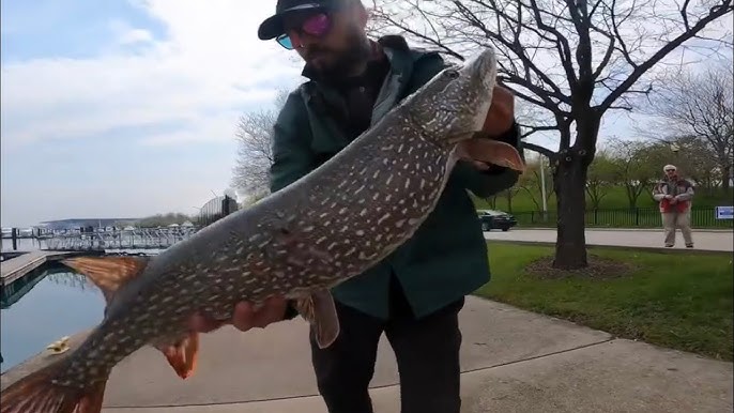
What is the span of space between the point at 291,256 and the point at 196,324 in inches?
13.2

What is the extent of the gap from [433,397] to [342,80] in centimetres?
111

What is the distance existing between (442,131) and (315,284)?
603 mm

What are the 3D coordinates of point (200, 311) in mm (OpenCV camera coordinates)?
(-474, 300, 1614)

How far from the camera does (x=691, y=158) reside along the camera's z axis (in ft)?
10.9

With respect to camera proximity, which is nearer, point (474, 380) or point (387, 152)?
point (387, 152)

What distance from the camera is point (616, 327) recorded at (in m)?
5.12

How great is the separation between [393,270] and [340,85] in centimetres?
67

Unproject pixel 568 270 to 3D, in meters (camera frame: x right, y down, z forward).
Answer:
(2.55, 0.81, 7.17)

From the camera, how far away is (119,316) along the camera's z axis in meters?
1.57

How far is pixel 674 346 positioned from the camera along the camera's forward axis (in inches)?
165

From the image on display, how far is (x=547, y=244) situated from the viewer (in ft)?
26.1

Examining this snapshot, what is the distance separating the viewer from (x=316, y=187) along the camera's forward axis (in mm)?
1657

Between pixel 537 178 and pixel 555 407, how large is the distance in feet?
11.9

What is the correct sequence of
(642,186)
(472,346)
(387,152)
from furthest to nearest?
(472,346) → (642,186) → (387,152)

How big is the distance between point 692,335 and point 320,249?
3.32 metres

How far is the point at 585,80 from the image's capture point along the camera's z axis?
760cm

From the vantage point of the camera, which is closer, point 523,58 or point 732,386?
point 732,386

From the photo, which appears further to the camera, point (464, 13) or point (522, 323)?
point (464, 13)

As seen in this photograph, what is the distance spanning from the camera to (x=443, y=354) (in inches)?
73.4

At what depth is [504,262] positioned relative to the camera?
26.3 ft

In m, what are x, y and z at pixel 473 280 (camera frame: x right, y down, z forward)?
(0.35, 0.25, 1.89)

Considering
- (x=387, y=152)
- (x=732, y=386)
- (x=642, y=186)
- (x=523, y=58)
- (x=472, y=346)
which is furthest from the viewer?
(x=523, y=58)
